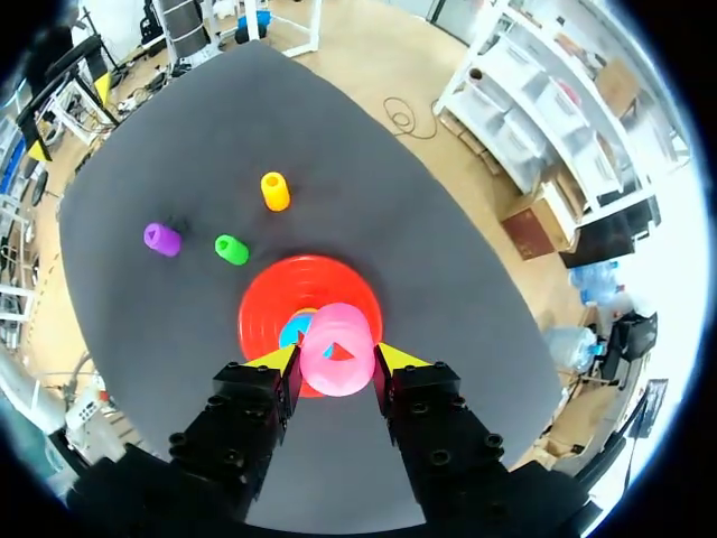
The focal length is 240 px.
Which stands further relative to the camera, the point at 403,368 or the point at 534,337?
the point at 534,337

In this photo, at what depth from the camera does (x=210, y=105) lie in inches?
12.52

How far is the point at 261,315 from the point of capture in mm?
258

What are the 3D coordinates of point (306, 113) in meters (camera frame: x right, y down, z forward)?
(-0.064, -0.245, 0.333)

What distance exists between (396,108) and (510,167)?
0.822m

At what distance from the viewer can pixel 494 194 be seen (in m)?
1.241

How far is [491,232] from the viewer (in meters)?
1.193

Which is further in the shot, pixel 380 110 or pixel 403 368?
pixel 380 110

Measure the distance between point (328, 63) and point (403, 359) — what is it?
1911mm

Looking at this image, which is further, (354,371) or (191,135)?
(191,135)

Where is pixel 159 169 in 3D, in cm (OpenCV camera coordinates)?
(-31.6, -15.7, 28.9)

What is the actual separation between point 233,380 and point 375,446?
296 millimetres

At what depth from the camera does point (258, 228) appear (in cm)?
29.4

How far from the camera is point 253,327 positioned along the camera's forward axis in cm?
25.5

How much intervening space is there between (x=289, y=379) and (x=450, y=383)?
0.231 feet

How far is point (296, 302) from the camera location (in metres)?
0.266

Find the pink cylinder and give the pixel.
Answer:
[338, 349]

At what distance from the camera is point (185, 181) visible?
292 mm
